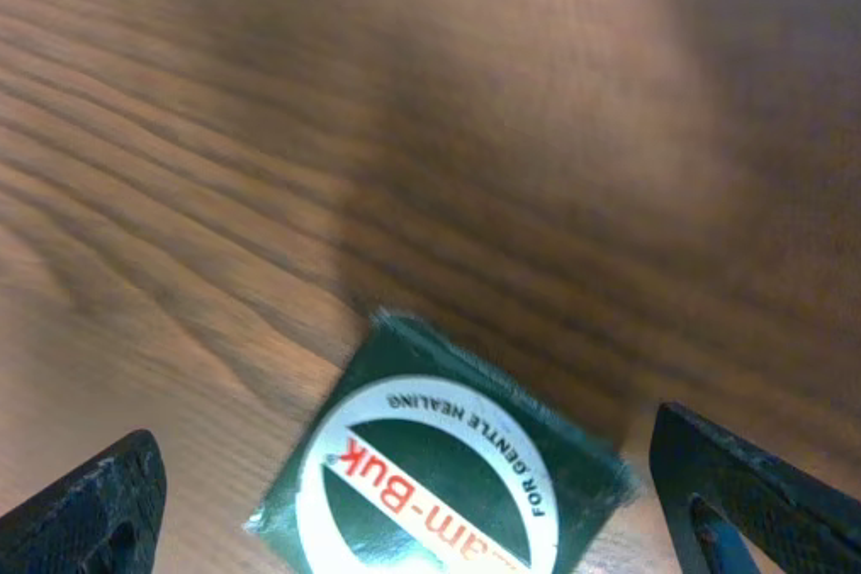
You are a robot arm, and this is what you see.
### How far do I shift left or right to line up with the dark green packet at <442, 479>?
1.1 centimeters right.

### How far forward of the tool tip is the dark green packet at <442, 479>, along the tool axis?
1.4 centimeters.

